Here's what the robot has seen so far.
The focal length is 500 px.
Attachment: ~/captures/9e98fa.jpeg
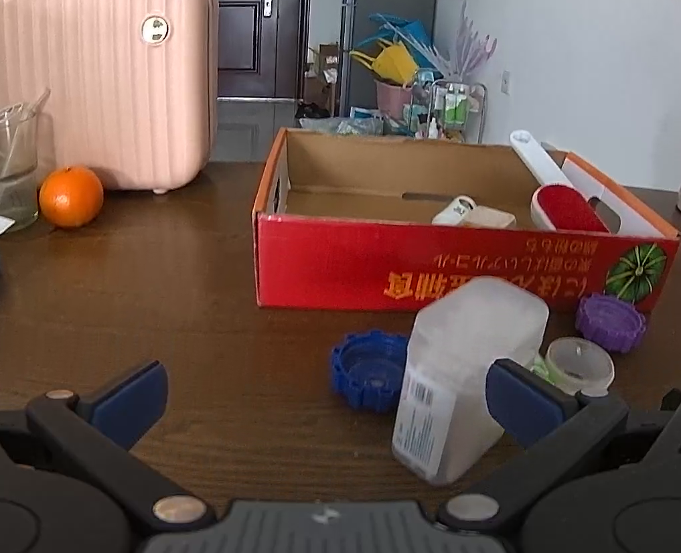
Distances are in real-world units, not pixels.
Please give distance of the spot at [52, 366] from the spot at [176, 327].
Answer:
roughly 3.4 inches
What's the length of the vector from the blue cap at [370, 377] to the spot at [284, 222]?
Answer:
Roughly 4.2 inches in a straight line.
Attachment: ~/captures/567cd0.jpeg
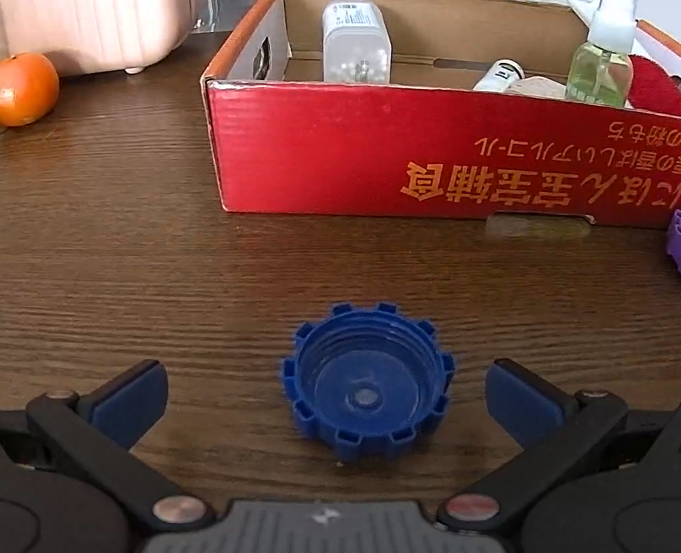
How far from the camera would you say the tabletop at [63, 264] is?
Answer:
Its depth is about 8.3 inches.
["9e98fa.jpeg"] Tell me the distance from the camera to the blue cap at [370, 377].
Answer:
Close to 10.6 inches.
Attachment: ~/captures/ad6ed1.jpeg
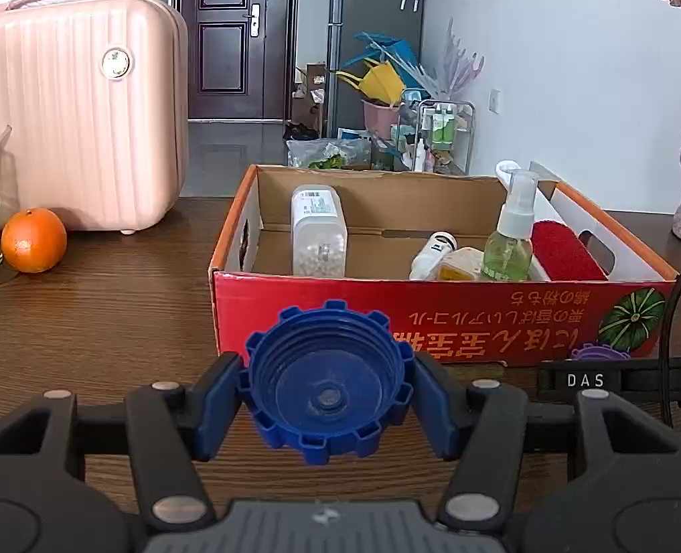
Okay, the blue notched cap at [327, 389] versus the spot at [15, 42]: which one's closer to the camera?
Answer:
The blue notched cap at [327, 389] is the nearer one.
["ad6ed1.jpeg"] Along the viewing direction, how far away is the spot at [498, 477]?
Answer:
That's 2.7 inches.
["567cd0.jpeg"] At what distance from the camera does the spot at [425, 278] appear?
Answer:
I'd say 8.3 inches.
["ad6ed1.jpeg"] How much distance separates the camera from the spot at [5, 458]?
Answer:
It's 2.5 inches away.
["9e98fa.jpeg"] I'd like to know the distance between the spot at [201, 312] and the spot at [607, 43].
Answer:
Close to 50.0 inches.
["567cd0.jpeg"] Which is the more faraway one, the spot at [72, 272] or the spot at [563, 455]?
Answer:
The spot at [72, 272] lies farther out.
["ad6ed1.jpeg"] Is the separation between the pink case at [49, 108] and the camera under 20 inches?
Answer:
yes
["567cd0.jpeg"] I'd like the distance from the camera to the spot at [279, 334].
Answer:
The depth is 7.4 inches.
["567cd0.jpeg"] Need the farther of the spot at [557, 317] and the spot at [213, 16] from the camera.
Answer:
I think the spot at [213, 16].
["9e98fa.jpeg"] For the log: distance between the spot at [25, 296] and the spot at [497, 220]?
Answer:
I'd say 15.1 inches.
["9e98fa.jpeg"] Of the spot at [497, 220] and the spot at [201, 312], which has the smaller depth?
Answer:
That would be the spot at [201, 312].
